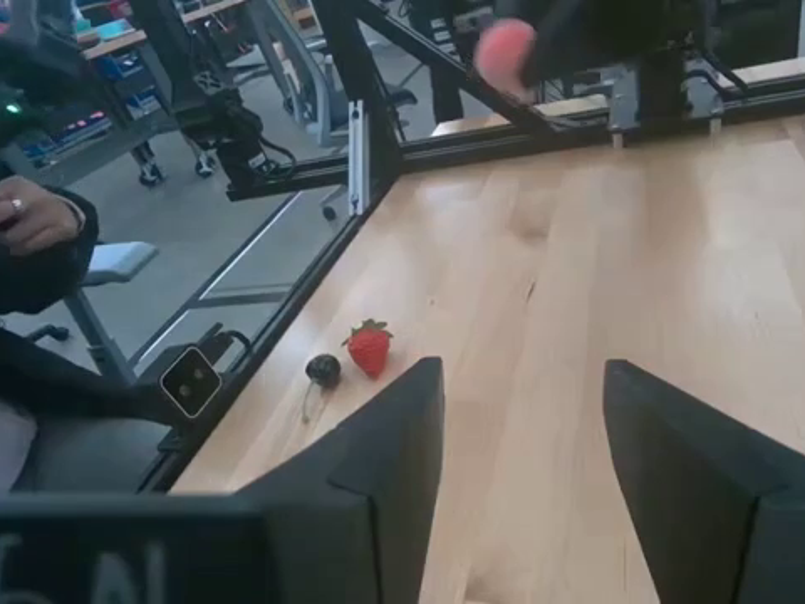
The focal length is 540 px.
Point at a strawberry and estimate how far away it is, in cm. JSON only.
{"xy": [366, 343], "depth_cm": 41.5}
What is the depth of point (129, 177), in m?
5.228
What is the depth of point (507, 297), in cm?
46.1
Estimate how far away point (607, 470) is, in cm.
30.3
